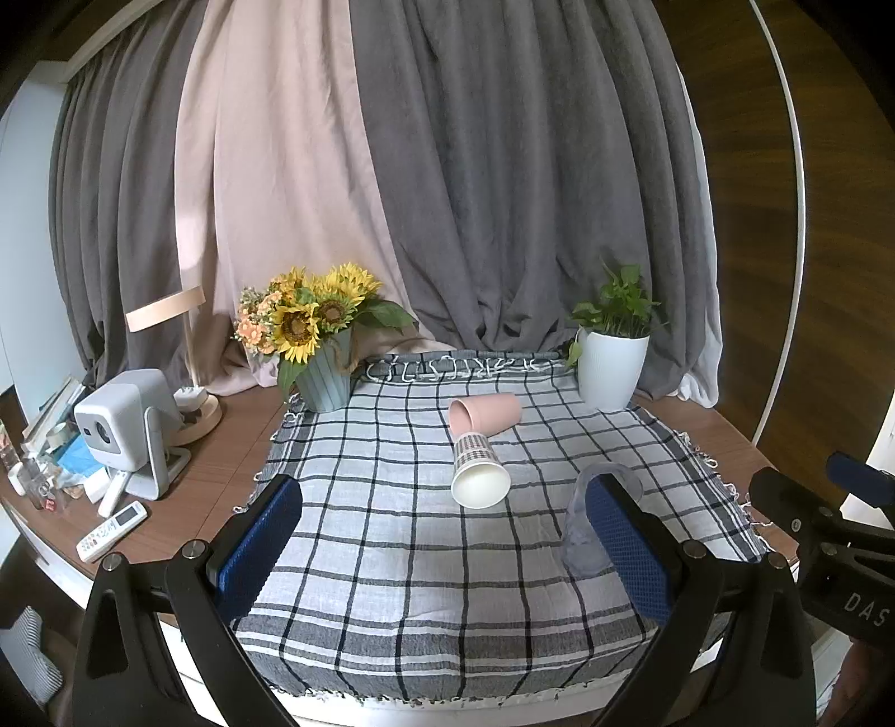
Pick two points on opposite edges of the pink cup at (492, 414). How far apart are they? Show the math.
Real size ≈ 12.0 cm
Endpoints: (449, 419), (520, 412)
Size in pixels = √((520 - 449)² + (419 - 412)²) = 71 px
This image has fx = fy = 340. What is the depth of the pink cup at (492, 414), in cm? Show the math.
Distance = focal length · real size / size in pixels = 340 · 12.0 / 71 = 57.5 cm
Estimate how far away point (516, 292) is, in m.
0.682
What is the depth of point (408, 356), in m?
0.766
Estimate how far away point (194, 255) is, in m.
0.600
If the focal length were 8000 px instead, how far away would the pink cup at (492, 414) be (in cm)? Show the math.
Distance = focal length · real size / size in pixels = 8000 · 12.0 / 71 = 1352.1 cm
